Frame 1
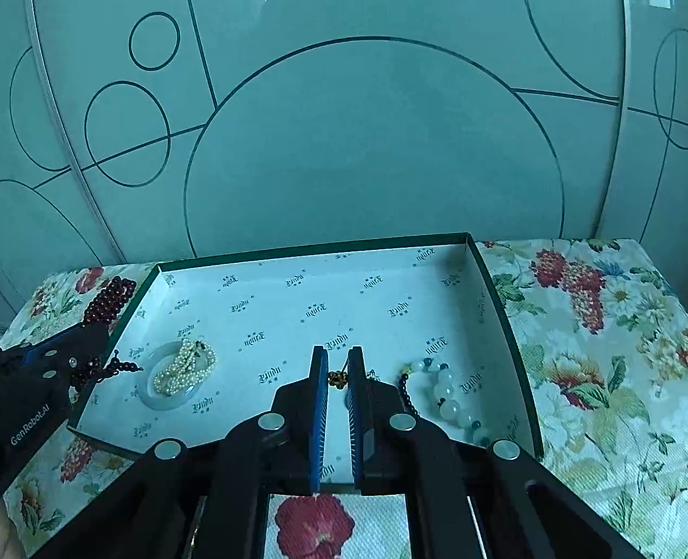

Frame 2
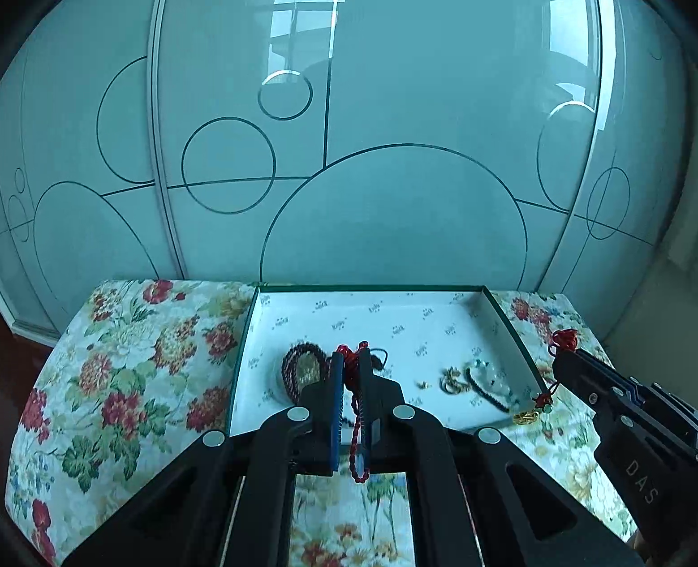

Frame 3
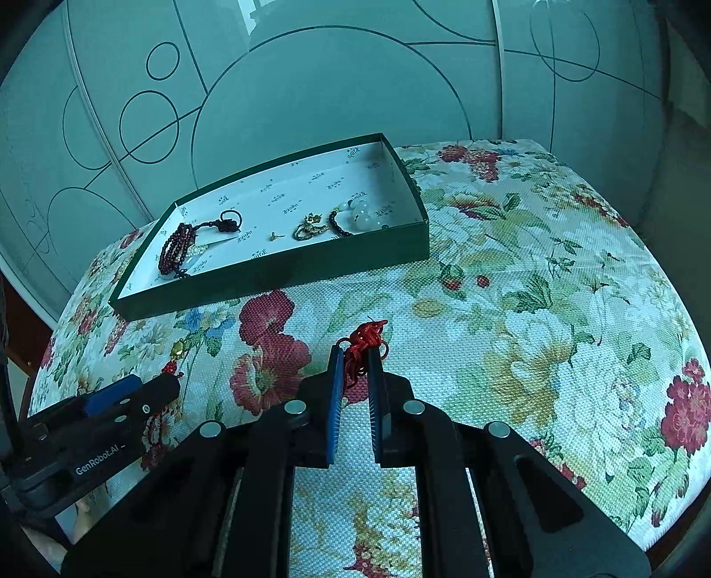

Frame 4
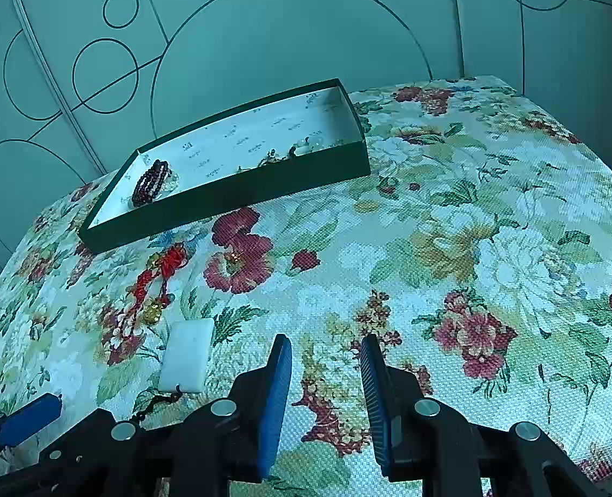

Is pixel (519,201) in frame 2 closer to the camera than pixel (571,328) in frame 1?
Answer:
no
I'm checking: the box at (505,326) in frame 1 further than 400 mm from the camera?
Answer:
no
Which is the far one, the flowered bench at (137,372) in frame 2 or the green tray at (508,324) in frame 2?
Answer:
green tray
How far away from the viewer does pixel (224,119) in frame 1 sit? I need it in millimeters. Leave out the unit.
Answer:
315
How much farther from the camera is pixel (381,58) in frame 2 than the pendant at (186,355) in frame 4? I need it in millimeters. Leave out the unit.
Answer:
60
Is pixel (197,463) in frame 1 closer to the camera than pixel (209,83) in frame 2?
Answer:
yes
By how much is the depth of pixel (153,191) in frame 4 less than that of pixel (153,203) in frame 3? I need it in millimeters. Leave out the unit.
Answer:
85
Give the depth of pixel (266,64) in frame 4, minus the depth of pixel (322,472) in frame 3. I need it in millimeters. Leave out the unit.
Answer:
357
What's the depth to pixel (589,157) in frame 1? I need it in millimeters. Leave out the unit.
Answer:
297
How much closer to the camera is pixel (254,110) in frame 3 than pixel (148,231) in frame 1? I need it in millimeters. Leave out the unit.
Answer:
81
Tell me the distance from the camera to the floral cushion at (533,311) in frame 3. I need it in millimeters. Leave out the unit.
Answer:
153
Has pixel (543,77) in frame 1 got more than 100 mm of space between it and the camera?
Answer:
yes
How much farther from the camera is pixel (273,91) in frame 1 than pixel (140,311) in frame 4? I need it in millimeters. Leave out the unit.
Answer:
44
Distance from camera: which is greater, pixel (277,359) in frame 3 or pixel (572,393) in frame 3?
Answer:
pixel (277,359) in frame 3
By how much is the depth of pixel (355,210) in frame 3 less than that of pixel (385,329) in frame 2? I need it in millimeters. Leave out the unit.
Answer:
104
